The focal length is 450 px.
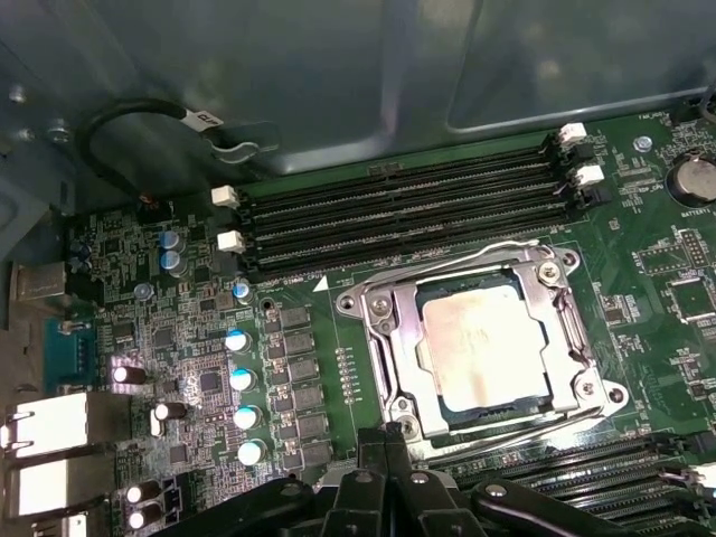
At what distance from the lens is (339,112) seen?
17.2 cm

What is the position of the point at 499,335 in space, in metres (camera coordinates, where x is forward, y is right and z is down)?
(0.169, 0.055, 0.024)

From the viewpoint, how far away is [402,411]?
165mm

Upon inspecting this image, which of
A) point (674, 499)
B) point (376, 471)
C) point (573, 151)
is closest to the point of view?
point (376, 471)

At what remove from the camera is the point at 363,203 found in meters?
0.19

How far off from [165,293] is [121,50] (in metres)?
0.09

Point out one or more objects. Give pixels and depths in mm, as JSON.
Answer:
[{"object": "closed cpu cover", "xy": [410, 349], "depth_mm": 169}]

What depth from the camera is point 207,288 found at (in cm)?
18.3

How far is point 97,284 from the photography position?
18.4 cm

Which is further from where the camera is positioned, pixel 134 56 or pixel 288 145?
pixel 288 145

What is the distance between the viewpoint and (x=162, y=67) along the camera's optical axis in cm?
13.5

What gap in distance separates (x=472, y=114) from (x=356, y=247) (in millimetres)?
74

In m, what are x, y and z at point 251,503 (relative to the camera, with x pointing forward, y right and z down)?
(0.100, -0.024, 0.052)

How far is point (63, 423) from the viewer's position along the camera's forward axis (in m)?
0.14

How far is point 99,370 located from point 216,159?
0.10 m

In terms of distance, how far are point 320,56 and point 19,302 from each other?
13.6 centimetres

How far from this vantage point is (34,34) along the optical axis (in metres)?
0.12

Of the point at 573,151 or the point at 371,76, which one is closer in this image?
the point at 371,76
